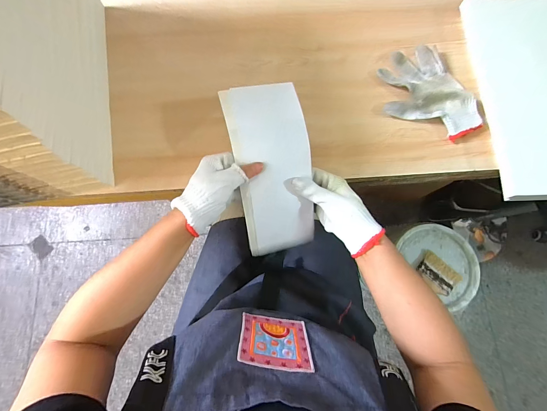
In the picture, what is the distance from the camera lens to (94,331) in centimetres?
30.5

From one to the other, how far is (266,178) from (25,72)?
30.2 cm

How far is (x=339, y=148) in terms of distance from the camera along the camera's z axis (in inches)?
18.14

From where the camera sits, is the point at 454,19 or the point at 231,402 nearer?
the point at 231,402

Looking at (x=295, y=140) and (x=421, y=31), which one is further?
(x=421, y=31)

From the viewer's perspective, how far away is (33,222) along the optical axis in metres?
1.209

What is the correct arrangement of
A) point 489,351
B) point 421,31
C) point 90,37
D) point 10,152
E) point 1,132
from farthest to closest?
point 489,351, point 421,31, point 90,37, point 10,152, point 1,132

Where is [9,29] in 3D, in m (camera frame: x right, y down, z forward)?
(-0.290, -0.193, 0.290)

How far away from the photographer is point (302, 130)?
37.2 cm

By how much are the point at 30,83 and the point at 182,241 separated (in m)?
0.245

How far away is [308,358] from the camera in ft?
0.951

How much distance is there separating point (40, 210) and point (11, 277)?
0.306 m

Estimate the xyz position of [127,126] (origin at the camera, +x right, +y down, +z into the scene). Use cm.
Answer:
(-25.0, -13.6, 45.2)

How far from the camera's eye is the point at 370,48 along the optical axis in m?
0.497

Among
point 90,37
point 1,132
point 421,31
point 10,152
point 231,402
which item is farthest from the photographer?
point 421,31

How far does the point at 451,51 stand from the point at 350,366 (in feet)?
1.830

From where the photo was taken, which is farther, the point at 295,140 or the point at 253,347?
the point at 295,140

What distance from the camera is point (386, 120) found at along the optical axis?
0.462 metres

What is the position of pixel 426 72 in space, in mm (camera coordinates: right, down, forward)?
(275, -238, 473)

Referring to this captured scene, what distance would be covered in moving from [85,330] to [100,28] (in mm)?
511

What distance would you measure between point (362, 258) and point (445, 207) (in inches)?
37.67

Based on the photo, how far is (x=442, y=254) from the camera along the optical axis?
77.2 cm

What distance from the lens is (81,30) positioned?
1.417 feet
